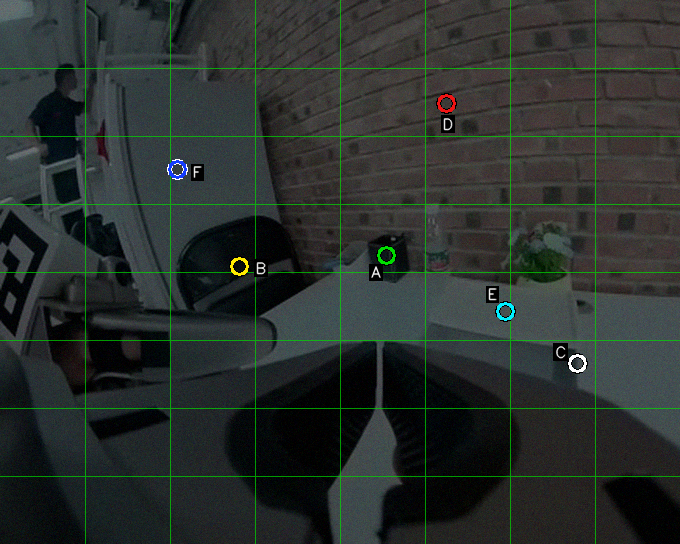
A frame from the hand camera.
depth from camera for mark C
approx. 8.5 in
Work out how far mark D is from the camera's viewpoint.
approx. 17.4 in
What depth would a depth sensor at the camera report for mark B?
approx. 32.8 in
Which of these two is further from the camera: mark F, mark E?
mark F
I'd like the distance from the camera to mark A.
approx. 25.9 in
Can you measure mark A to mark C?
approx. 20.0 in
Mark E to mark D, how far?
approx. 19.4 in
